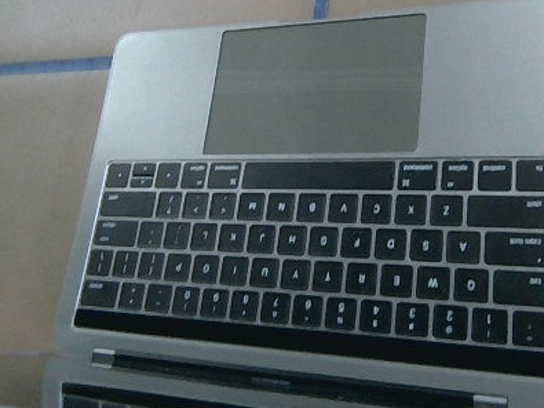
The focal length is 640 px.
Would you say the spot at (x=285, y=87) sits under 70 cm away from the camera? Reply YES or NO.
YES
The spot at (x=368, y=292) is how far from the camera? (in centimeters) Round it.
33 cm
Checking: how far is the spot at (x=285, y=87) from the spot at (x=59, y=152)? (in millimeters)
177 mm
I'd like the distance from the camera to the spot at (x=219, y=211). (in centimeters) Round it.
38 cm
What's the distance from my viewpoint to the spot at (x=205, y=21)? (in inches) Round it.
17 in
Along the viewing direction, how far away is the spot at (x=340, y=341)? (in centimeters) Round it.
33 cm
